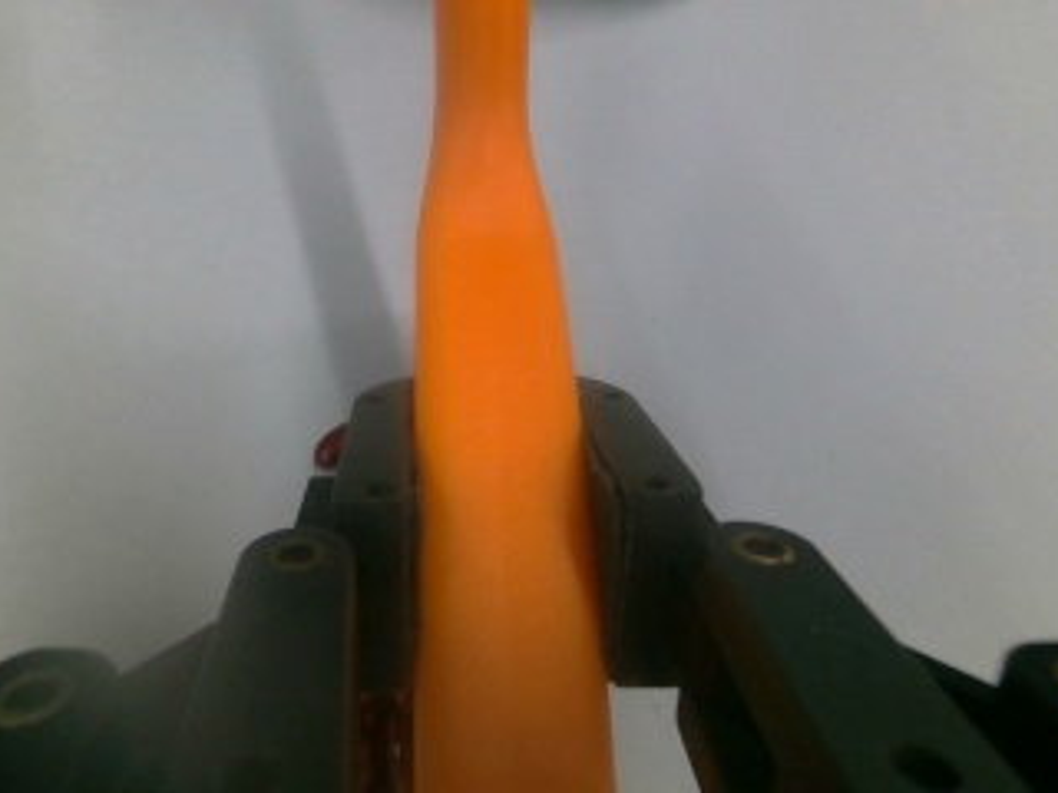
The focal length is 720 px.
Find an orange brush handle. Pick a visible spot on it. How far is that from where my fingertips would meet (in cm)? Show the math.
Where the fingertips would meet: pixel (482, 436), depth: about 11.2 cm
Orange brush handle: pixel (510, 672), depth: about 7.4 cm
Ahead = object depth - fingertip depth = 7.4 - 11.2 = -3.8 cm
Right of the fingertips: about 0.0 cm
Down from the fingertips: about 2.2 cm
Straight-line distance = sqrt(ahead^2 + right^2 + down^2) = sqrt((-3.8)^2 + 0.0^2 + 2.2^2) = 4.4 cm
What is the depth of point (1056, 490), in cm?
17.4
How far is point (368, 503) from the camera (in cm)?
7.6
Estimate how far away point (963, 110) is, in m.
0.23
